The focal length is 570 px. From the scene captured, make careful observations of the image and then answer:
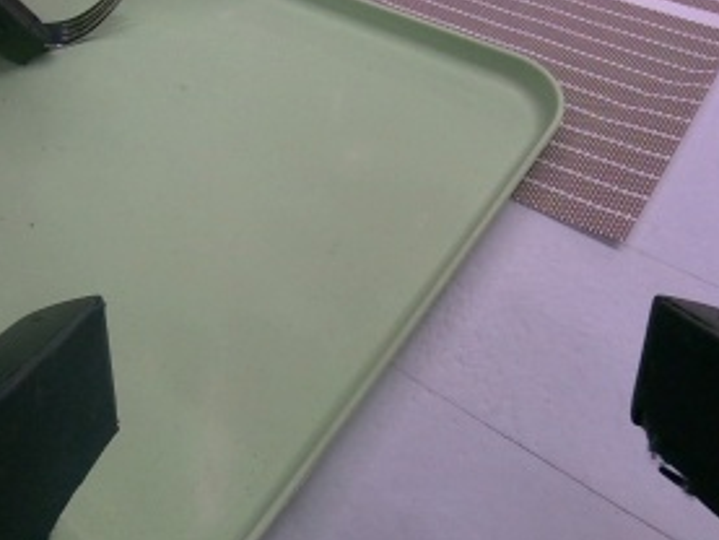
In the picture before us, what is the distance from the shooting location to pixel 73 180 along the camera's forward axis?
0.246 meters

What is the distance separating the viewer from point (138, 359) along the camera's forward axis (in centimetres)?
19.6

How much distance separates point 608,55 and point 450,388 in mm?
191

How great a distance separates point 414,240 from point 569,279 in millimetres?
59

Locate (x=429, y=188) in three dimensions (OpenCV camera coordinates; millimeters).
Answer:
(28, -33, 235)

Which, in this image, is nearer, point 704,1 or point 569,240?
point 569,240

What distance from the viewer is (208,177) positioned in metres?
0.243

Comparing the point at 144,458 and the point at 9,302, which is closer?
the point at 144,458

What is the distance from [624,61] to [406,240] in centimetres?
15.0

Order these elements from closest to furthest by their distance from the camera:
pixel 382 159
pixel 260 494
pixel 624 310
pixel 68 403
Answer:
pixel 68 403 < pixel 260 494 < pixel 624 310 < pixel 382 159

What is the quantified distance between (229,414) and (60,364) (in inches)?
4.62

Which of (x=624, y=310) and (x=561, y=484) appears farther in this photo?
(x=624, y=310)

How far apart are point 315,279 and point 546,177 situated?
0.106 m

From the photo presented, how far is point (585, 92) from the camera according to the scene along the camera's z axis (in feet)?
0.878

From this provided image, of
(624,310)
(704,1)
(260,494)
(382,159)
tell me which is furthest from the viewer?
(704,1)

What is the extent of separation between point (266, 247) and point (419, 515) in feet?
0.368

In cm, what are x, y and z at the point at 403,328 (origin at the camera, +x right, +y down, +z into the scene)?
(1.5, 2.0, 19.6)

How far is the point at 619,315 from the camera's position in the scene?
0.205m

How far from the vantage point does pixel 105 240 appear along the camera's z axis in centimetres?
22.6

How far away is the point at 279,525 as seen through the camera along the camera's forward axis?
6.60 inches

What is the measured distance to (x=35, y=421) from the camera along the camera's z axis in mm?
66

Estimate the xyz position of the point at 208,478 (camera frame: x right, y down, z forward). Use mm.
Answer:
(-47, 66, 172)

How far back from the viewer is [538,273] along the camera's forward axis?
0.706 feet
